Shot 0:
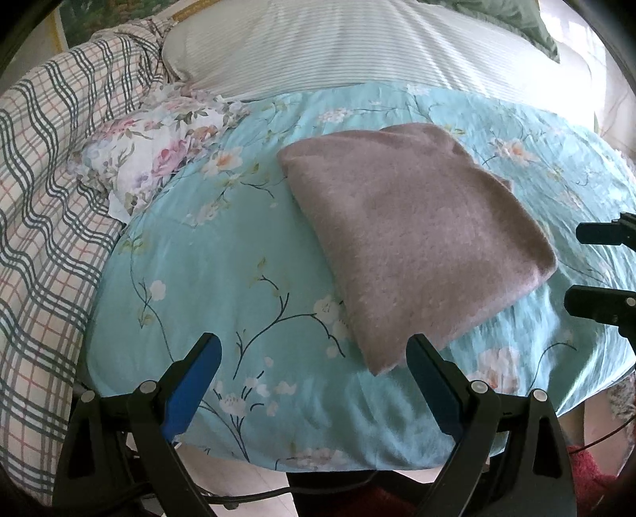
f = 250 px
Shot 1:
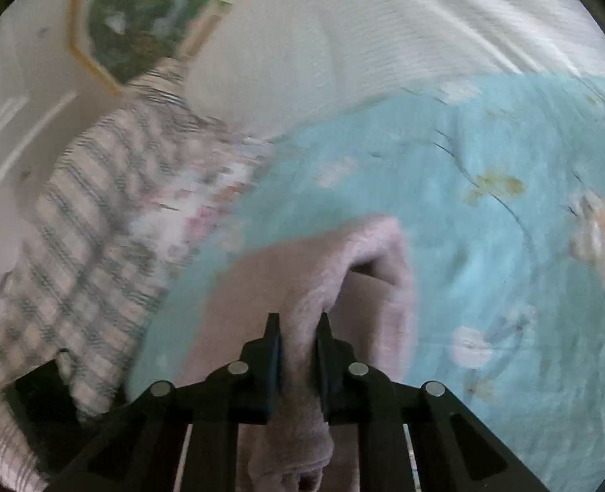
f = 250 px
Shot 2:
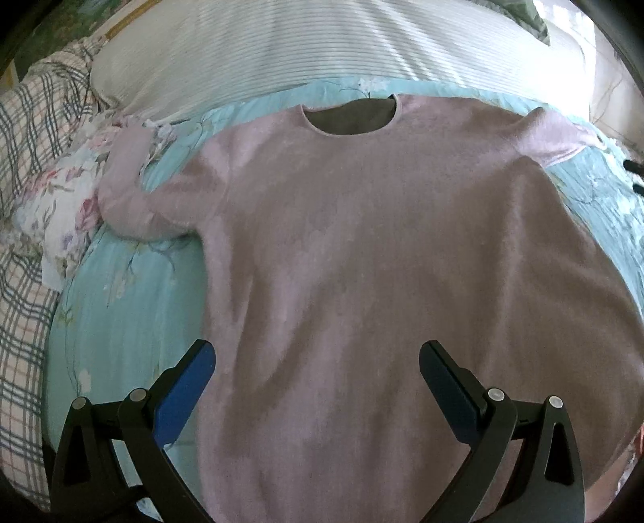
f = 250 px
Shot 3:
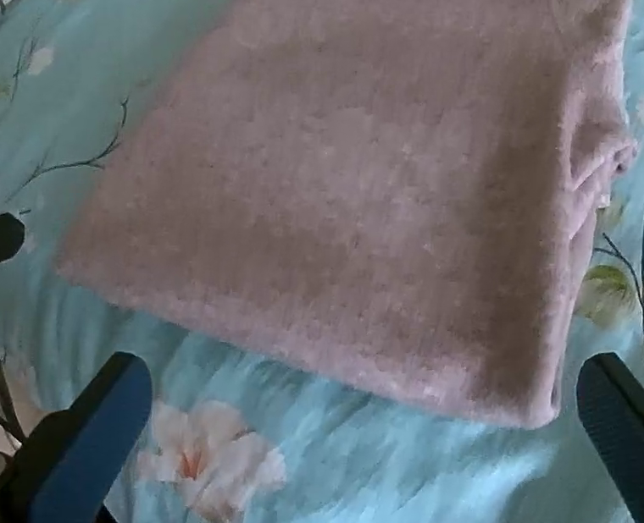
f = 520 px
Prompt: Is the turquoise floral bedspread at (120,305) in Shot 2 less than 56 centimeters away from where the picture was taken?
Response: yes

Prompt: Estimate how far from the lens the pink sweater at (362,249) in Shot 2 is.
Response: 20.5 centimeters

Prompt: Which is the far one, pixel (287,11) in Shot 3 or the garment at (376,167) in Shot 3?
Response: pixel (287,11) in Shot 3

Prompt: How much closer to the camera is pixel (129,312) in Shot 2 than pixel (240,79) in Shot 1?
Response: 22.6 centimeters

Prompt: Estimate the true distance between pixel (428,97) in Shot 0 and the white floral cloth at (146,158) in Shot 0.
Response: 63.6 centimeters

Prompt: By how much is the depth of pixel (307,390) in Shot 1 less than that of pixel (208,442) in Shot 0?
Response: 8.5 centimeters

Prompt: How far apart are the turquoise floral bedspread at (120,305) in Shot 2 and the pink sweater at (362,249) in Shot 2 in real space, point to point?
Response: 30.0 centimeters

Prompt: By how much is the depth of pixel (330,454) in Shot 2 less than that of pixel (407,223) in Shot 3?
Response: 7.4 centimeters

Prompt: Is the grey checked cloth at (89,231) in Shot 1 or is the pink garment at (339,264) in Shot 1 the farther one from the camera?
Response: the grey checked cloth

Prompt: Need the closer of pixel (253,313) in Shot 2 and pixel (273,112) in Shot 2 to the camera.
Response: pixel (253,313) in Shot 2

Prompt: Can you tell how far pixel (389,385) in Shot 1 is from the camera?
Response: 6.5 centimeters

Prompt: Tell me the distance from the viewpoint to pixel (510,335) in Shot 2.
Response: 14.0 centimeters

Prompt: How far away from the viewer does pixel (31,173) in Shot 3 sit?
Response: 30.2 centimeters

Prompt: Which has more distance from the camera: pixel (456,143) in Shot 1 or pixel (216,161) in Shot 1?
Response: pixel (216,161) in Shot 1

